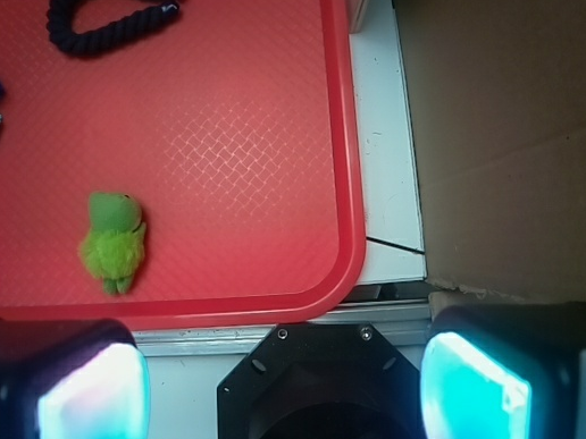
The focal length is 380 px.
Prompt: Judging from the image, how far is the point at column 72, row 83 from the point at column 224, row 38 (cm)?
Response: 13.0

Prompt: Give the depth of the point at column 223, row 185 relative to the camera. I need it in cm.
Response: 28.7

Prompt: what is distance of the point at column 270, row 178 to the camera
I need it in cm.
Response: 28.9

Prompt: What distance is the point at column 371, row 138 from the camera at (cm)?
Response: 29.6

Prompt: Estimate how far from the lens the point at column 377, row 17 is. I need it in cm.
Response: 30.0

